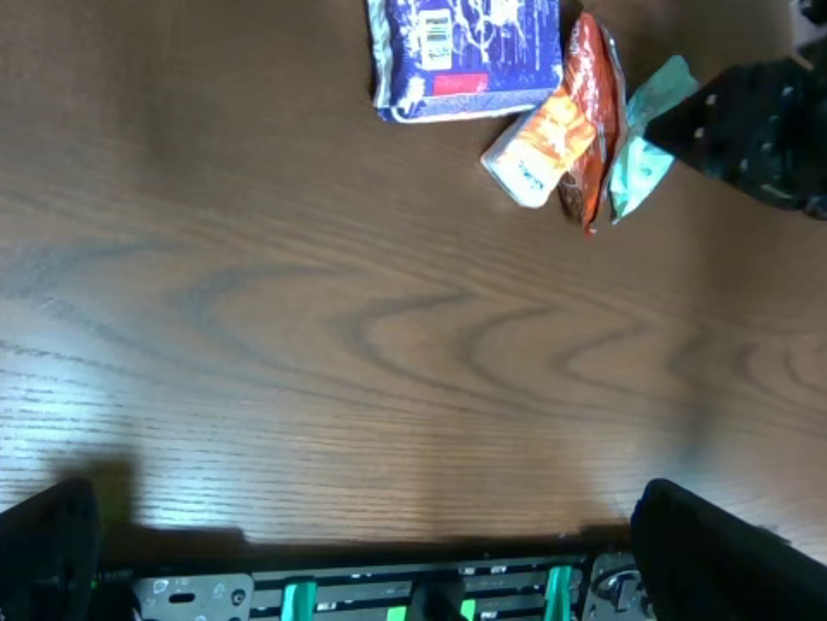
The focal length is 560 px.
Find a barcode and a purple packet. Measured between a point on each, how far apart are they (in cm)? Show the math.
Barcode: pixel (438, 42), depth: about 33.8 cm
Purple packet: pixel (469, 54), depth: about 34.7 cm
Offset in the image plane: about 2.1 cm
Depth offset = 34.7 - 33.8 = 0.9 cm
Distance = sqrt(offset in the image plane^2 + depth offset^2) = sqrt(2.1^2 + 0.9^2) = 2.3 cm
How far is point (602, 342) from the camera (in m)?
0.50
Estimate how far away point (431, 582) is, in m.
0.43
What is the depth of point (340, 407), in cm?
40.3
